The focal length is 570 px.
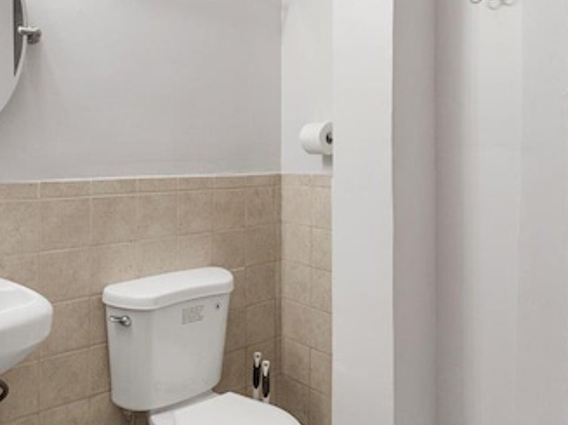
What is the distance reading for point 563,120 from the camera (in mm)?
1413

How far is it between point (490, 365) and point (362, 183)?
0.62 meters

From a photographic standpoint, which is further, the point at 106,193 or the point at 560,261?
the point at 106,193

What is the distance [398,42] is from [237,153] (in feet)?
2.84

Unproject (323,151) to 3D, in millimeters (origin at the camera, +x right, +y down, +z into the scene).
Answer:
(144, -221, 2019)

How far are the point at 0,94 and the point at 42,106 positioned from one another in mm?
128

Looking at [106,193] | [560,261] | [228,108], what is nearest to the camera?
[560,261]

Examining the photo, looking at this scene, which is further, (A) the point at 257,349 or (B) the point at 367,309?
(A) the point at 257,349

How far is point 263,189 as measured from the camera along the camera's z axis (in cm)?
230

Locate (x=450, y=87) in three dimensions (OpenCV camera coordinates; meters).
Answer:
(0.49, -0.37, 1.65)

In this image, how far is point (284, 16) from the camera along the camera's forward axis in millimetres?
2328

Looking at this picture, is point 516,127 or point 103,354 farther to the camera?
point 103,354

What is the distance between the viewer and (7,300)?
147cm

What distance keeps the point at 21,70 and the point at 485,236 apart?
143cm

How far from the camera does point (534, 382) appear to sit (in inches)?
59.4

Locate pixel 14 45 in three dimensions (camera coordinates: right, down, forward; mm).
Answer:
(-793, -493, 1639)

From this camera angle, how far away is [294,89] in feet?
7.56

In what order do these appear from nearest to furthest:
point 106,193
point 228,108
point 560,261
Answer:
point 560,261 < point 106,193 < point 228,108

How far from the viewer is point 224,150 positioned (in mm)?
2183

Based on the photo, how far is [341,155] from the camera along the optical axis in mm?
1720

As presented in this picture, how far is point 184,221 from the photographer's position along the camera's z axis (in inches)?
80.6

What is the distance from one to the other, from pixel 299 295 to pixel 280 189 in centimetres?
44

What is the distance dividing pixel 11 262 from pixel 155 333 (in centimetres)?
47
